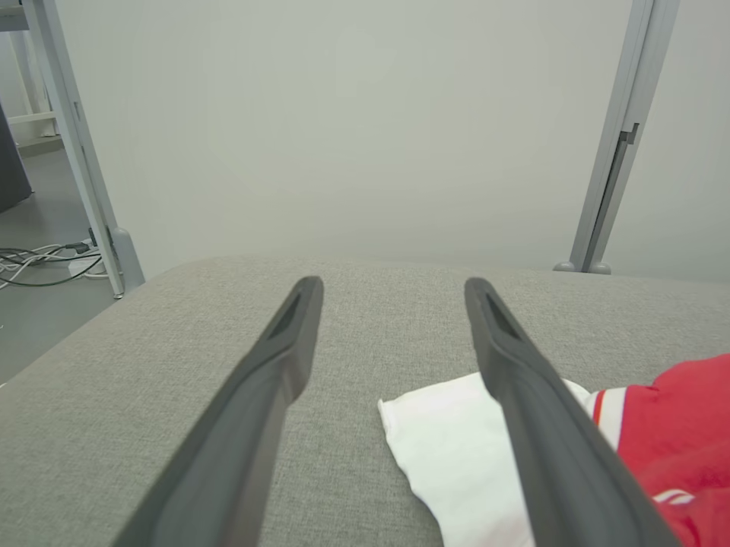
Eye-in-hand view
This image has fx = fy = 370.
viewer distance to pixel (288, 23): 23 inches
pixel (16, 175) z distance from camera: 66 inches
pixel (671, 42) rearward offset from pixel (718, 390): 12 inches
